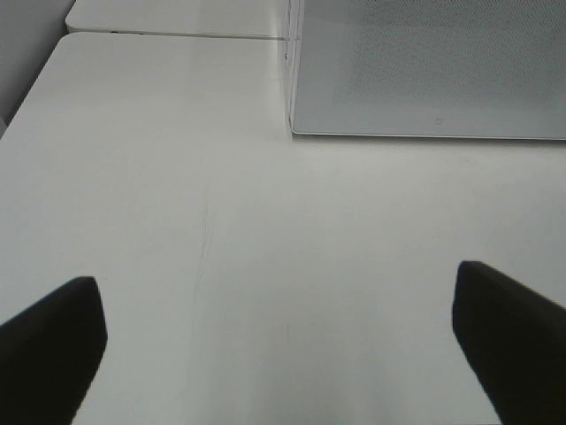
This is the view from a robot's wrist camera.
From the camera's point of view, which is nearer: the spot at (220,398) or the spot near (424,72)? the spot at (220,398)
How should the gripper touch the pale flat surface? Gently, without scraping it
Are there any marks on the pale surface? Yes, there are faint thin lines on it, near the middle.
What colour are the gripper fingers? Black
Between the spot at (477,336) and the spot at (156,80), which is further from where the shot was taken? the spot at (156,80)
What's the z-distance of the spot at (401,315) from the camera? (in meters) A rough figure will do. approx. 0.39 m
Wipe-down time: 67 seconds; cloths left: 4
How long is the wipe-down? The wipe-down time is 67 seconds.
